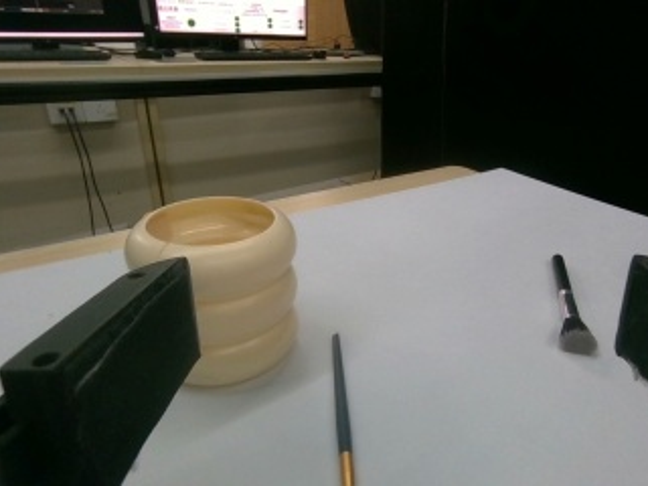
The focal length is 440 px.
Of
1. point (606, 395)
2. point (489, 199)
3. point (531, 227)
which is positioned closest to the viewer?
point (606, 395)

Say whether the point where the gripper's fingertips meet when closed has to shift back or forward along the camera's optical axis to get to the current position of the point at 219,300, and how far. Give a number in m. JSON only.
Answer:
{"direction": "forward", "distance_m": 0.144}

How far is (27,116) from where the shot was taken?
4.142ft

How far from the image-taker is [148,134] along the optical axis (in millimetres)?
1470

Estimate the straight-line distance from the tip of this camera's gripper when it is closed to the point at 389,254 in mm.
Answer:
341

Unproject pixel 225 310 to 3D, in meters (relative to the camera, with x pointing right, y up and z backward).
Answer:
(-0.056, -0.039, -0.259)

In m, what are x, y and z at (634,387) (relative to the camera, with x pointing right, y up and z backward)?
(0.212, -0.099, -0.280)

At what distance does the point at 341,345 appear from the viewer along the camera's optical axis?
0.323 meters

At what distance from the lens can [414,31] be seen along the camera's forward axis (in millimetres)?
1396

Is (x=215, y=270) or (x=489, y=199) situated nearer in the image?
(x=215, y=270)

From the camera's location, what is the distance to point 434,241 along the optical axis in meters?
0.476

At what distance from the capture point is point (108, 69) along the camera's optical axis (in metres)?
1.214

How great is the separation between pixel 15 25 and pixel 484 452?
1.879 metres

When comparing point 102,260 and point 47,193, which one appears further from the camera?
point 47,193

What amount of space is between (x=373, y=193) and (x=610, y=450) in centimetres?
48.5

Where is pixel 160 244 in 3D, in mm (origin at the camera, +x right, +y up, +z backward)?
(-90, -1, -252)

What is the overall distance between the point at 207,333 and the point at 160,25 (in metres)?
1.758

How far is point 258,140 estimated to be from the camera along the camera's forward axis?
1.704m

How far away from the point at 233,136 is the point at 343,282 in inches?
53.42

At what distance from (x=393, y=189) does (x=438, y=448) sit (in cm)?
48.8

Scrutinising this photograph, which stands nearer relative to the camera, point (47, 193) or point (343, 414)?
point (343, 414)

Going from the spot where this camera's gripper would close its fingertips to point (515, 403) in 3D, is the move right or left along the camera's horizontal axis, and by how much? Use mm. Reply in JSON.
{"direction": "right", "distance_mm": 103}

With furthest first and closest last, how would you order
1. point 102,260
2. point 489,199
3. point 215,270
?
point 489,199 > point 102,260 > point 215,270

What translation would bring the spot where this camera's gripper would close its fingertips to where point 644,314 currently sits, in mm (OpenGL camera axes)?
(35, -5, 42)

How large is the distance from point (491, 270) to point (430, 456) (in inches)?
9.11

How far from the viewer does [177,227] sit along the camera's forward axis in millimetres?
309

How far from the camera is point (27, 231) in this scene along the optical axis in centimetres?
136.8
